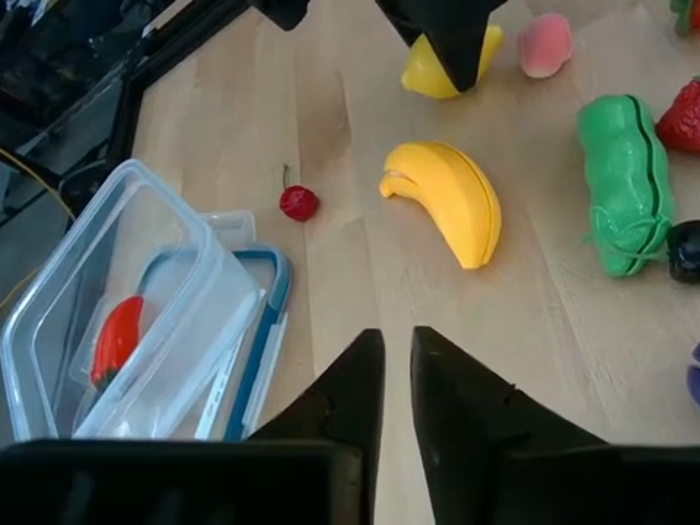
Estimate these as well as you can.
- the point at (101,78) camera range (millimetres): 3228
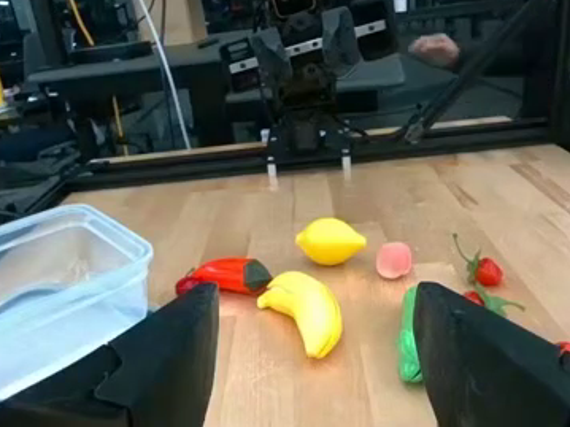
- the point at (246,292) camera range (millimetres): 442
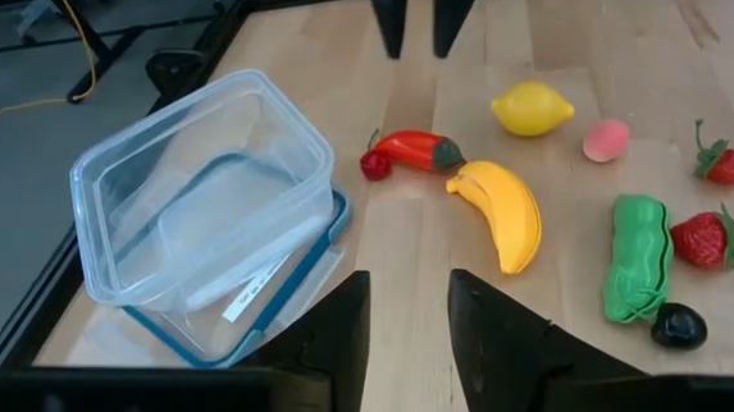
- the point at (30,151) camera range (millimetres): 2224
